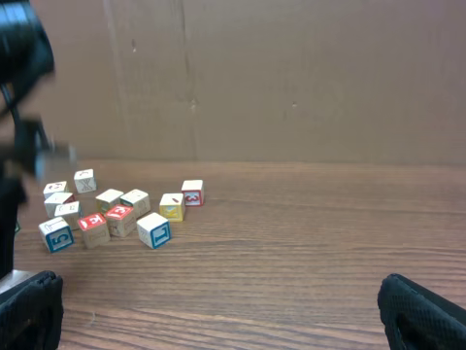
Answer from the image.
- Which way should the animal cube at 152,225 slide to get farther from the centre of the photo, right or left?
- left
- Dragging the animal cube at 152,225 to the right in the image: away from the centre or toward the centre?
- toward the centre
- If horizontal pixel positions are counted from the image's right edge, is the yellow-faced cube at 172,200's value smaller or larger than the gripper's?
- larger
- Which of the gripper's sides, right or left, faces the lettered cube at 120,214 from the wrist camera's view?
- left
